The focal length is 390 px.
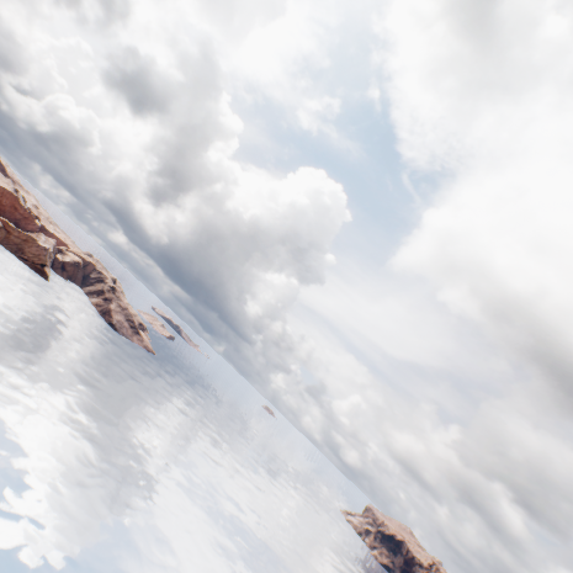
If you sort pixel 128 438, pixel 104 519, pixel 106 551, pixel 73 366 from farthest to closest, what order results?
pixel 73 366, pixel 128 438, pixel 104 519, pixel 106 551

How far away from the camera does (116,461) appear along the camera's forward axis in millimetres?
57944

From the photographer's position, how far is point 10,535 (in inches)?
1287

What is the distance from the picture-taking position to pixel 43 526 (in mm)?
36546

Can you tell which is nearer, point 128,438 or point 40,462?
point 40,462

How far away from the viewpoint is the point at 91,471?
50.5 m

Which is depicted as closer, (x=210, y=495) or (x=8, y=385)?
(x=8, y=385)

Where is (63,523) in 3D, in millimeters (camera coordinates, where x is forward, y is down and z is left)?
(39072, 23074, 22270)

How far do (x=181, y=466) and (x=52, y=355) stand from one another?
3242 centimetres

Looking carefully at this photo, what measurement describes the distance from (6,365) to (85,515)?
25.1 meters

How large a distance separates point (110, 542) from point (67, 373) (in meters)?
35.1

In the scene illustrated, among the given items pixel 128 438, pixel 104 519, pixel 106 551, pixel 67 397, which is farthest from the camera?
pixel 128 438

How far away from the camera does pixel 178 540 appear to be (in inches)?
2157

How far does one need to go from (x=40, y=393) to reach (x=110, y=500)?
61.3 ft

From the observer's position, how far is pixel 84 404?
64.3 metres

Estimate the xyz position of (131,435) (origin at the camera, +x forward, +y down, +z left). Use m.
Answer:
(69.92, 25.99, 28.00)

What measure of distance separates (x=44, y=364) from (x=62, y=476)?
26.4 meters

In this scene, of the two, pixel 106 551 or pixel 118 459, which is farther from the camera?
pixel 118 459

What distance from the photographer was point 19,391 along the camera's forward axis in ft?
167

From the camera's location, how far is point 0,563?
30.0 m

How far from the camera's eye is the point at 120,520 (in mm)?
47262

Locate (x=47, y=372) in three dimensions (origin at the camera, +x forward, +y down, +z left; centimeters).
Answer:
(6249, 1398, 3966)

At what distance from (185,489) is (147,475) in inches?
407
